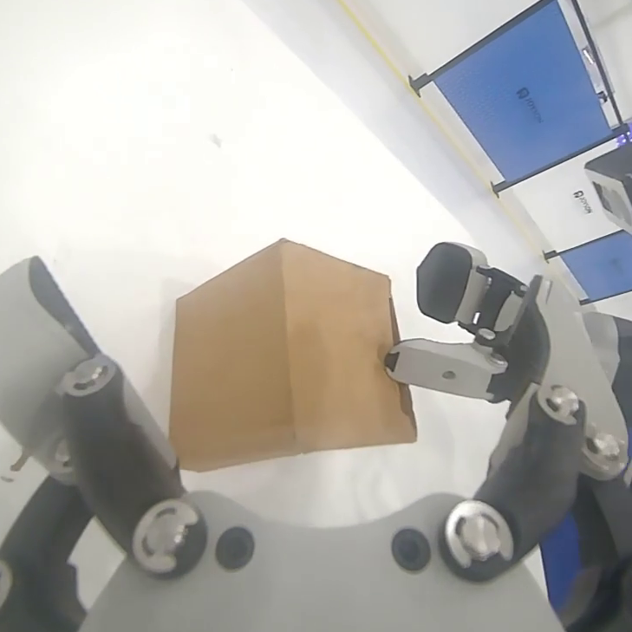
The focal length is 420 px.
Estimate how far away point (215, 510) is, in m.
0.062
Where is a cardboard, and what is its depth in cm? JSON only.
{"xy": [283, 342], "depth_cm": 15.5}
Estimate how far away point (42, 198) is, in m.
0.176
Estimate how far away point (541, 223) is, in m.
4.202
